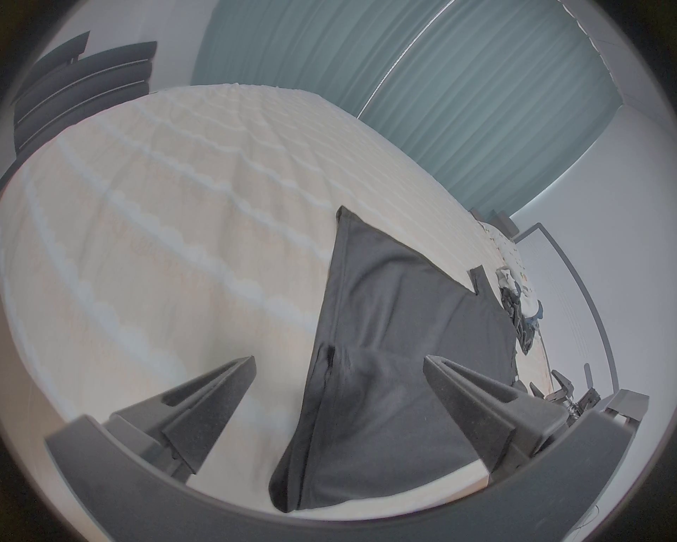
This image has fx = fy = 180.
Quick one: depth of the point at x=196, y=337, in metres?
0.098
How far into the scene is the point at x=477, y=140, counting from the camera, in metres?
1.043
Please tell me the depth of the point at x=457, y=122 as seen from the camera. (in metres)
0.991
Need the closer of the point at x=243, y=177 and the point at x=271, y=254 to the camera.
point at x=271, y=254
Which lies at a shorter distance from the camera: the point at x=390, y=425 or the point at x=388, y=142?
point at x=390, y=425
